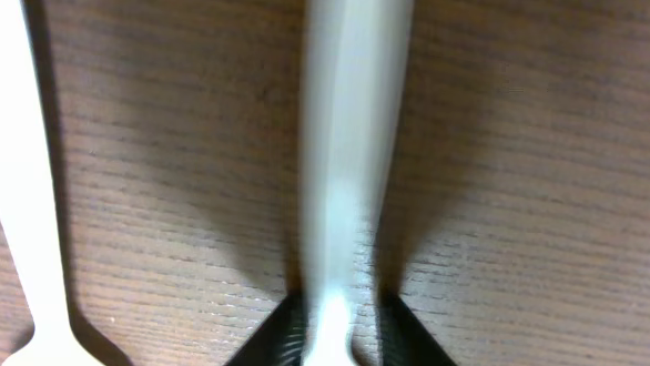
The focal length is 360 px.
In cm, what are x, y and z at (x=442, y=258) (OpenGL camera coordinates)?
(2.8, -1.8, -8.5)

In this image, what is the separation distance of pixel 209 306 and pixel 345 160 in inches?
2.23

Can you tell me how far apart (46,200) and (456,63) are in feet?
0.29

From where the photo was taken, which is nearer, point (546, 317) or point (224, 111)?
point (224, 111)

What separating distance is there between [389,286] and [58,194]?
78 millimetres

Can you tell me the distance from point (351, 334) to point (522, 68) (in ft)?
0.25

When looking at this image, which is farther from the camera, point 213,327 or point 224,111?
point 213,327

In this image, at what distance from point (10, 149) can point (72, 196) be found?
0.01m

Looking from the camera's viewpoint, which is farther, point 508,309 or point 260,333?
point 508,309

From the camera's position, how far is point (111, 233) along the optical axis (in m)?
0.08

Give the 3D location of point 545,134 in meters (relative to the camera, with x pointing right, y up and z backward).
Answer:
(0.043, 0.009, -0.068)

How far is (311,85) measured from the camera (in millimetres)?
65

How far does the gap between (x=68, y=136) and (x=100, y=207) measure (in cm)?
1.7

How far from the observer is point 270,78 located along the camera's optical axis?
64 millimetres

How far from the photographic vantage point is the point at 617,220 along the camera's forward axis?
0.255 ft

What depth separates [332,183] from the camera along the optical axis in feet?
0.25

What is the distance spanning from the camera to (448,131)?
6.8 centimetres

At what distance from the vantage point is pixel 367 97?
0.07 meters

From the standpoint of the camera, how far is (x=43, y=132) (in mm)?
70

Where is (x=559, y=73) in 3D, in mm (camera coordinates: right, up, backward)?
(41, 19, -62)

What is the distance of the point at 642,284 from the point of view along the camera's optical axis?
8.8 cm
